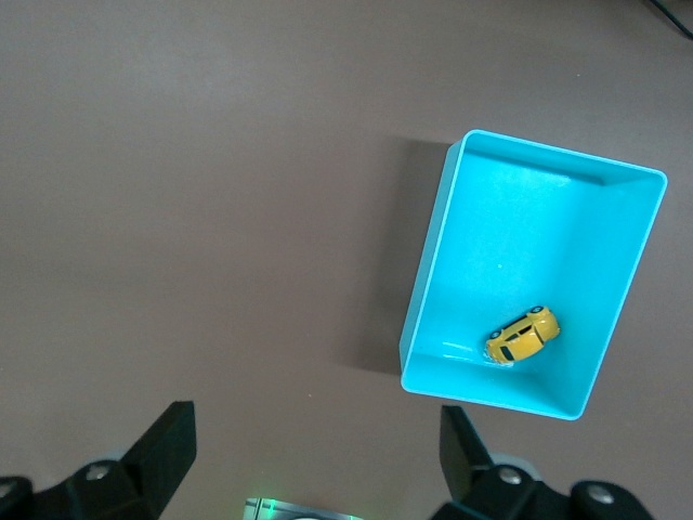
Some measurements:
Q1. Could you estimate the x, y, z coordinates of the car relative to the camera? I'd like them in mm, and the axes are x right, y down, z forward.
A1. (238, 101, 574)

